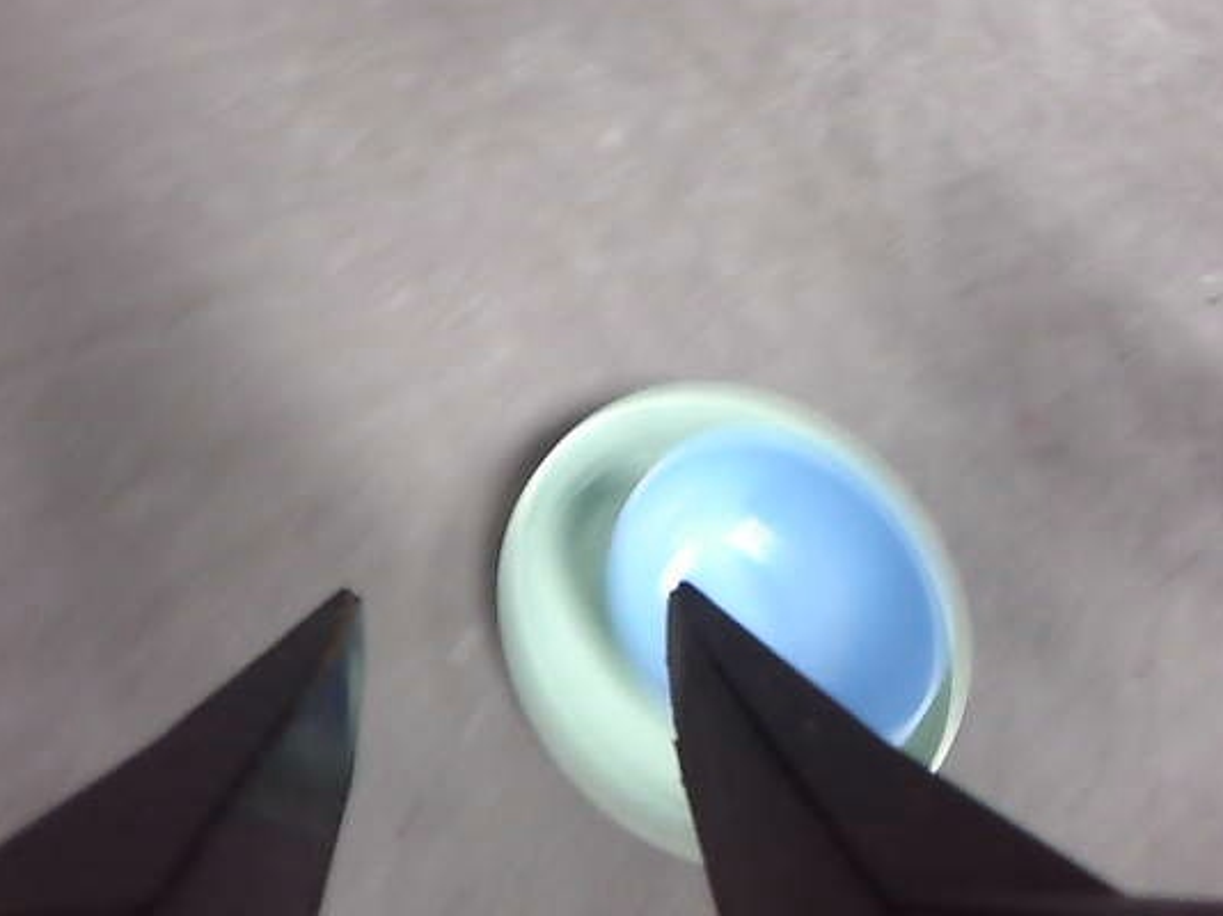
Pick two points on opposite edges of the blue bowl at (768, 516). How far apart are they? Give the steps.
Physical span: about 13.3 cm
Opposite edges: (612, 539), (940, 604)
Span in the image = sqrt((940 - 612)^2 + (604 - 539)^2) = 334 px
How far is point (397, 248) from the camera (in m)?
0.517
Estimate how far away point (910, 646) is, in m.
0.413
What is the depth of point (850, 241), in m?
0.583
